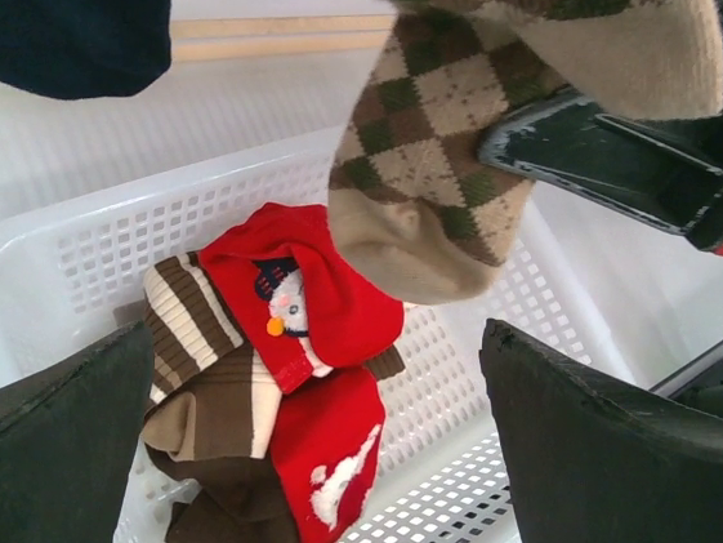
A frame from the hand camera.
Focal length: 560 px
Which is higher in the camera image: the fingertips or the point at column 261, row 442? the fingertips
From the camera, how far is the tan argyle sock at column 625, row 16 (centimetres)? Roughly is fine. 10
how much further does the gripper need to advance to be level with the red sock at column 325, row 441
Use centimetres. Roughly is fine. 4
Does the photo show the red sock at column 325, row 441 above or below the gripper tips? below
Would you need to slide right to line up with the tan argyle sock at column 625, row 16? yep
